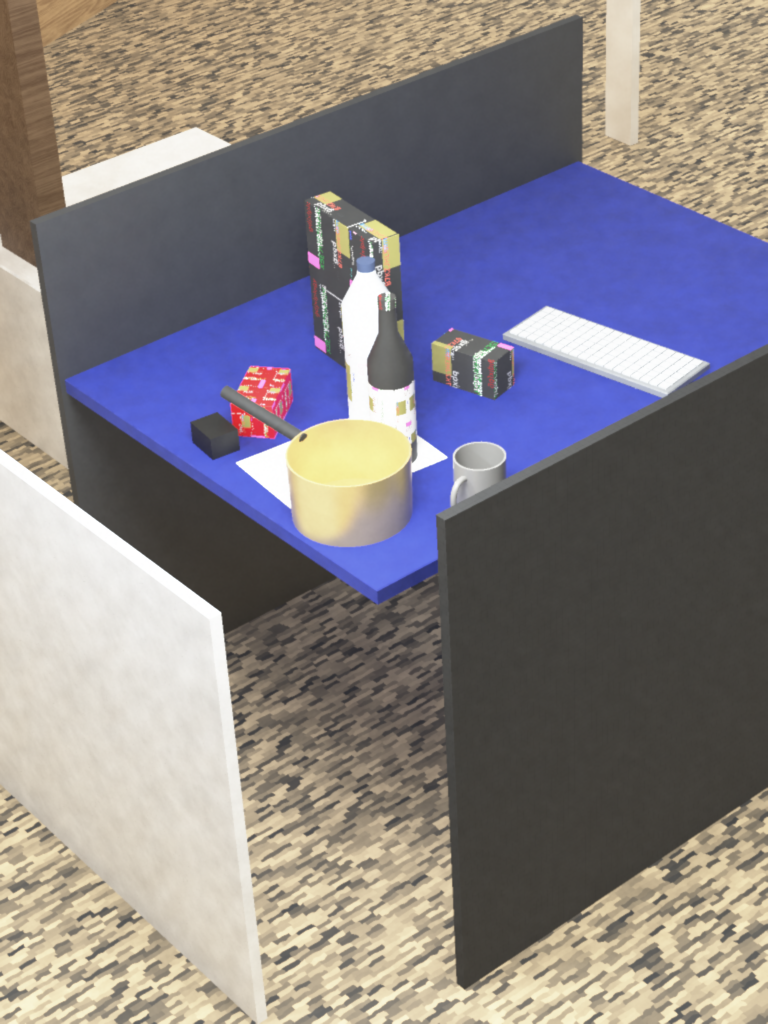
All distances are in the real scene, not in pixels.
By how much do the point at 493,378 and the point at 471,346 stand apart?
0.07 meters

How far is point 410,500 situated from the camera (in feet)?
11.33

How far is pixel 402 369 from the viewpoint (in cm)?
349.7

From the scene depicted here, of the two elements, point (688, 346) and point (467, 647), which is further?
point (688, 346)

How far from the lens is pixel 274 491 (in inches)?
140.05

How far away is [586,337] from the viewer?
3.89 metres

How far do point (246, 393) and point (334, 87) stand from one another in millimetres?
3231

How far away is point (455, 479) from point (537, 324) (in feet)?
1.98

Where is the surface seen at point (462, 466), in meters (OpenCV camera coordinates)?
(0.123, -0.071, 3.407)

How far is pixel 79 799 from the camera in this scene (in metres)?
3.79

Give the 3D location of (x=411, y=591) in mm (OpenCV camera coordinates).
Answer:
(57, 165, 4525)

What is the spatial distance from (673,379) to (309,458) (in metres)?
0.68

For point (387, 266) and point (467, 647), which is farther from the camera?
point (387, 266)

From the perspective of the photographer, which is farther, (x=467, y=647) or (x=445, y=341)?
(x=445, y=341)

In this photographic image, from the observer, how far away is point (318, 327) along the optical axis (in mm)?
3906

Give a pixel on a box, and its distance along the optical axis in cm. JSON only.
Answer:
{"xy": [265, 394], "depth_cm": 369.0}

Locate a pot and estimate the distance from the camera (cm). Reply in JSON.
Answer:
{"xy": [343, 465], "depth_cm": 355.6}

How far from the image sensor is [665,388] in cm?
373.5

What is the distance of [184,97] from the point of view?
6.72 m
